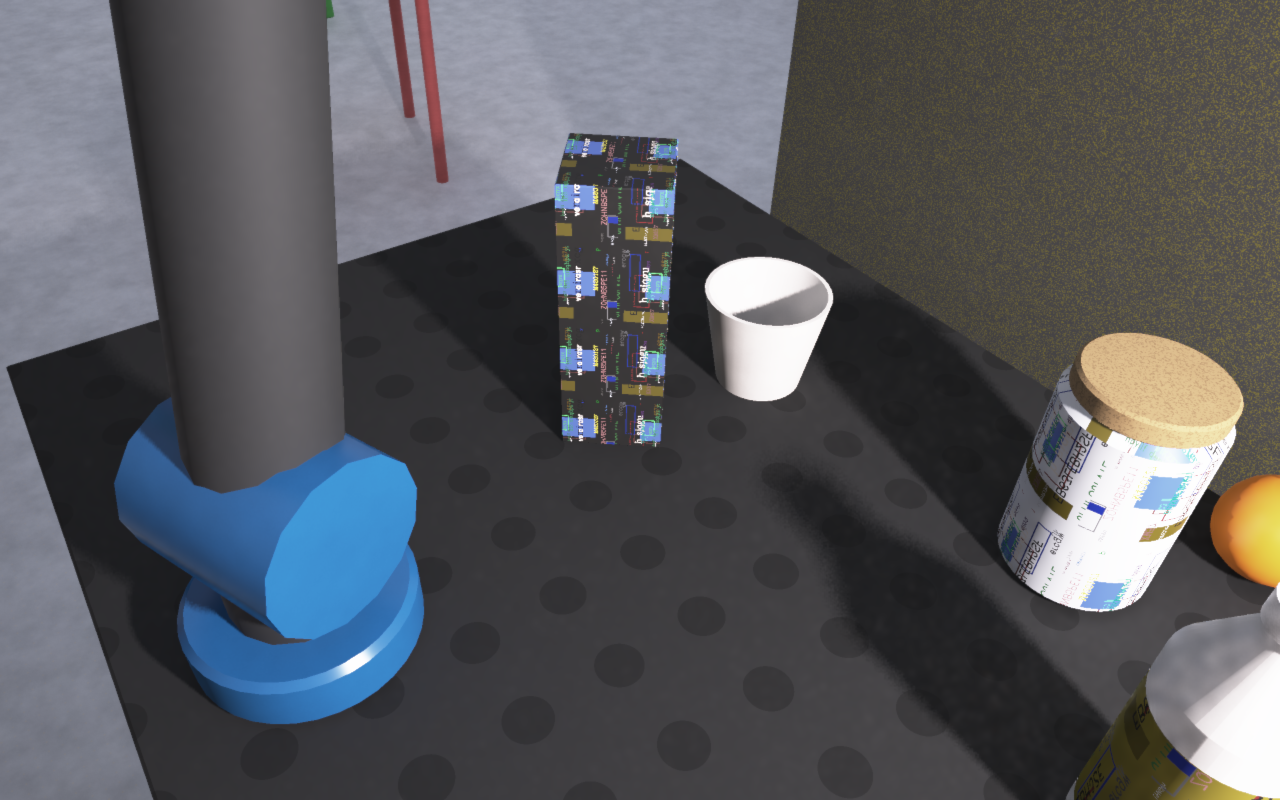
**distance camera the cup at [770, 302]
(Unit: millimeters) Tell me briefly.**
About 711mm.

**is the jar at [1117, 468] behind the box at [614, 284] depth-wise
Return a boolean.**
false

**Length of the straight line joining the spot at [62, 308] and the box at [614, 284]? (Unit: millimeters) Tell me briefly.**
About 1620mm, straight-line.

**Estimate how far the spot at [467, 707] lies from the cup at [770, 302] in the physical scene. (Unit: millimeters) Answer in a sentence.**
The distance is about 373mm.

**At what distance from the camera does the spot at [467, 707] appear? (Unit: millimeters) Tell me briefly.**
492mm, roughly.

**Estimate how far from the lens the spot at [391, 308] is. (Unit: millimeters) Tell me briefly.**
Maybe 763mm.

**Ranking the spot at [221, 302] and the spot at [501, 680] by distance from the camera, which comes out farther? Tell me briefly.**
The spot at [501, 680].

